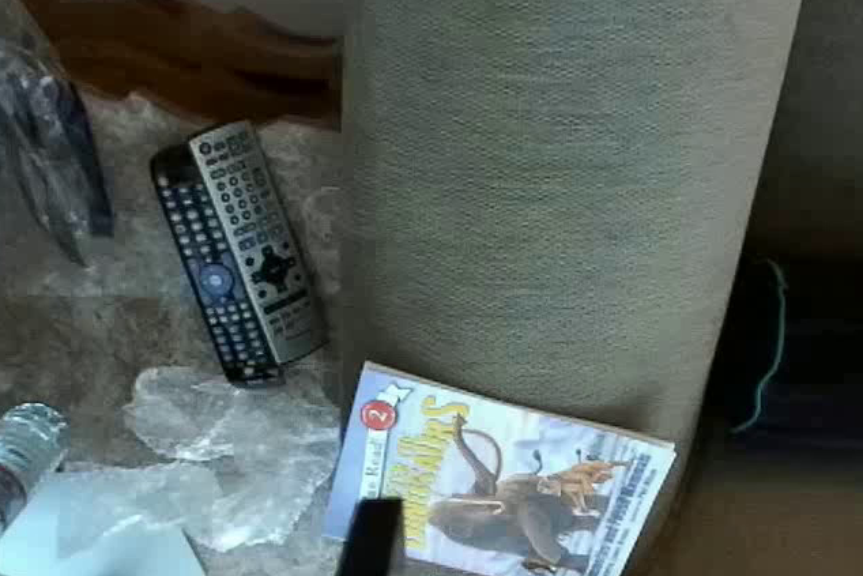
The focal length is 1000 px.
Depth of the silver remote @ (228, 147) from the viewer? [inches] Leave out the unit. 29.1
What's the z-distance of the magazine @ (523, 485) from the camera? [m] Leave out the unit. 0.747
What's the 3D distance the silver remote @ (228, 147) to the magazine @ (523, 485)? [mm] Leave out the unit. 333
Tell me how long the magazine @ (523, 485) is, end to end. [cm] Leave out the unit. 23.6
